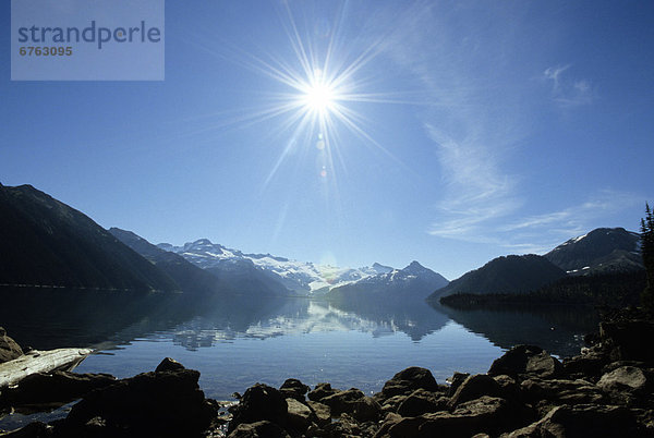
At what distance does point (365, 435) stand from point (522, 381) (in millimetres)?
10642

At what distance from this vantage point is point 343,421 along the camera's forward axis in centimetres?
2281

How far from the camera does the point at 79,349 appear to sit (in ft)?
127

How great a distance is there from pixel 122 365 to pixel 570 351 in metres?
67.4

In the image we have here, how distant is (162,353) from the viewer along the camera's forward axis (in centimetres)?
4541

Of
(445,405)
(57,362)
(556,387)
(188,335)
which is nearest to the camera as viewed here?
(556,387)

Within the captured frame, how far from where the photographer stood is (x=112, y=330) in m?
63.0

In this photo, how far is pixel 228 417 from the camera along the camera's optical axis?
23281mm

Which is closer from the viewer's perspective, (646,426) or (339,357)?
(646,426)

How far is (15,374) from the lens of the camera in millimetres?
25766

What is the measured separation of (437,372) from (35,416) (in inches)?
1551

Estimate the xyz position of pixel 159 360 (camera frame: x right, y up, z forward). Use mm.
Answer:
(-20713, -17475, 40844)

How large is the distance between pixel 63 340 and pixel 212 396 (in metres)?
35.1

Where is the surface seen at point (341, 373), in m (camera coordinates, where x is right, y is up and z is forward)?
(1.80, -18.85, 40.31)

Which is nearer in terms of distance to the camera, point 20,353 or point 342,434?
point 342,434

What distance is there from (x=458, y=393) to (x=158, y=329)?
224 feet

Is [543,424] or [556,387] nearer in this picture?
[543,424]

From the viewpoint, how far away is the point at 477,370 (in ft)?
138

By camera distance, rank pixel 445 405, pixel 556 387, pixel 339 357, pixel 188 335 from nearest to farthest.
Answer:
pixel 556 387
pixel 445 405
pixel 339 357
pixel 188 335

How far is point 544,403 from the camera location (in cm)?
1742

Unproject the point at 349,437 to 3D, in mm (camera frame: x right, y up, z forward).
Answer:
(1325, -12959, 19562)

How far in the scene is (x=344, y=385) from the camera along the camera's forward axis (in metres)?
34.6

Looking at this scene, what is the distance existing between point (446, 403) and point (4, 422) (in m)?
27.7
